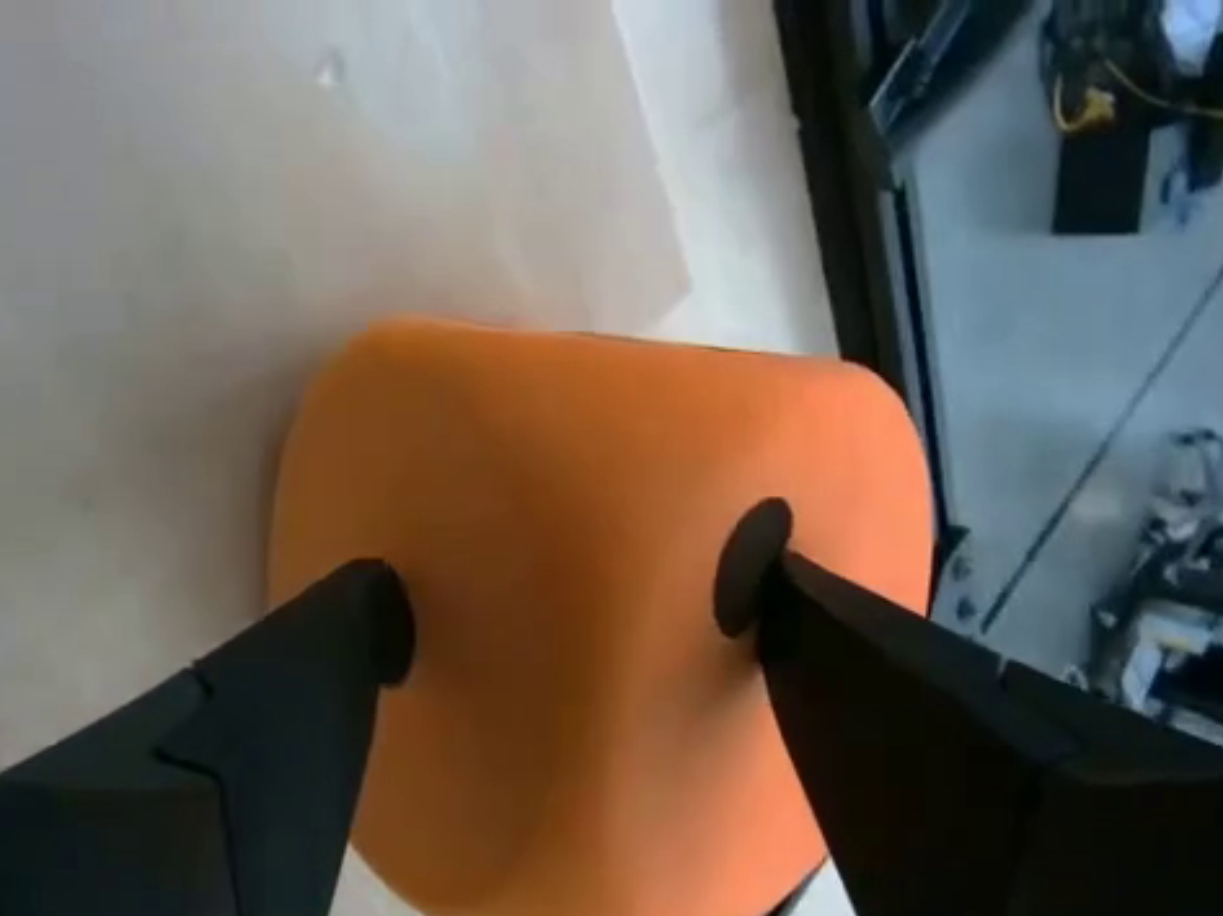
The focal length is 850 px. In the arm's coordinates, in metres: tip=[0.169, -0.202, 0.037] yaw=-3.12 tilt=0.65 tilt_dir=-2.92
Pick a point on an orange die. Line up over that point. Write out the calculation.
Orange die: pixel (564, 467)
Going straight down, the gripper lands at: (591, 606)
Offset right in the picture: about -0.012 m
Offset up in the picture: about 0.021 m
Picture right, in the arm's axes = (cos(yaw), sin(yaw)) = (cos(-3.12), sin(-3.12)) = (-1.000, -0.022)
Picture up, in the arm's axes = (-sin(yaw), cos(yaw)) = (0.022, -1.000)
Move = offset right * picture right + offset up * picture up = -0.012 * (-1.000, -0.022) + 0.021 * (0.022, -1.000) = (0.012, -0.021) m
Target = tip + move = (0.169, -0.202) + (0.012, -0.021) = (0.181, -0.223) m
Distance to move = sqrt(0.012^2 + (-0.021)^2) = 0.024 m
Lined up before moving (within 0.02 m)? 0.024 >= 0.02, so no
